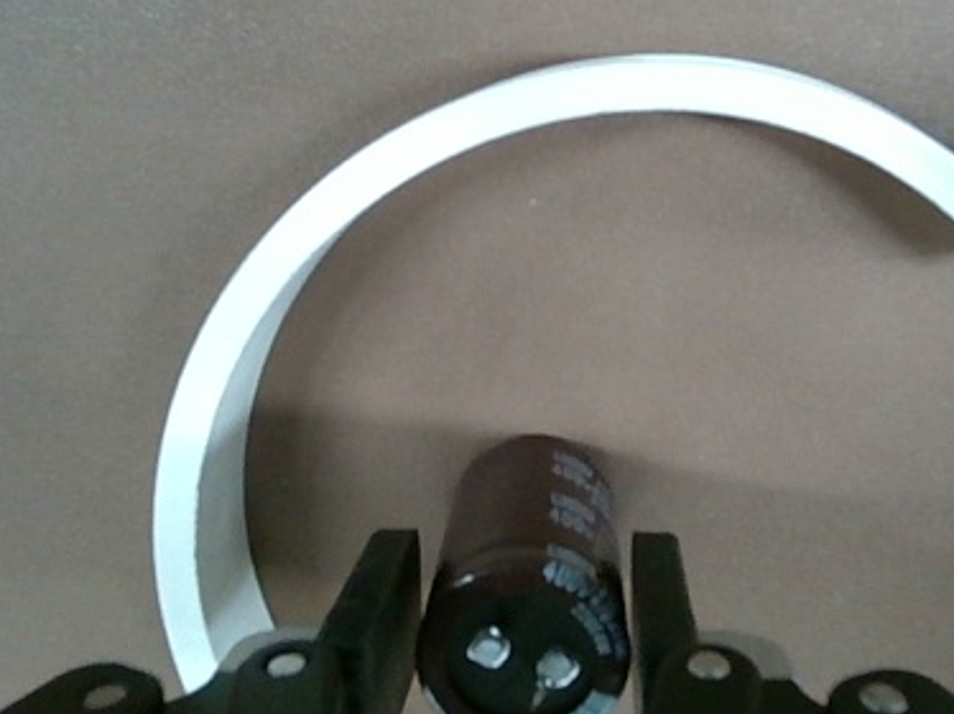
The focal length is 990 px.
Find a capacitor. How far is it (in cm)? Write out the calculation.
Position in the image: (521, 636)
Edges: (432, 591), (621, 591)
Apparent size = 621 - 432 = 189 px
True size ≈ 2.7 cm
Distance from the camera = focal length * true size / apparent size = 990 * 2.7 / 189 = 14.1 cm
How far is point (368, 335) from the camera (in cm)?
17.3
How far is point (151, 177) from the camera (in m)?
0.167
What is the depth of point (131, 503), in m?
0.180
